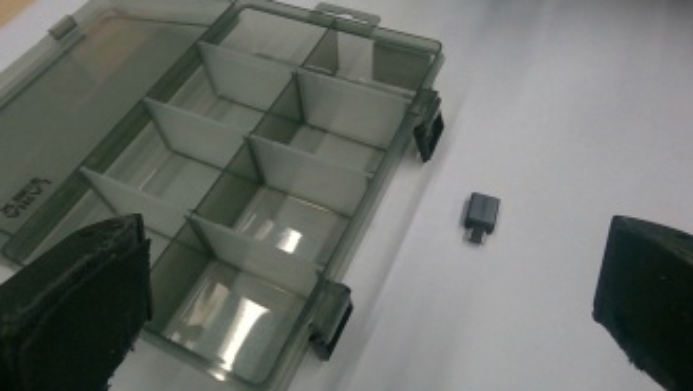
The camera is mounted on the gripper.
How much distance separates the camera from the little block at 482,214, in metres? Roughly 0.229 m from the viewpoint.
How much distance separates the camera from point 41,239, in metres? Roughly 0.199 m from the viewpoint.
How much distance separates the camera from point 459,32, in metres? Roughly 0.321 m from the viewpoint.
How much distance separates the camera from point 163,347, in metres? Roughly 0.165 m from the viewpoint.
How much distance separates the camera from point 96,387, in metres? Roughly 0.067 m from the viewpoint.
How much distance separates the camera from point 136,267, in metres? Roughly 0.077 m from the viewpoint.
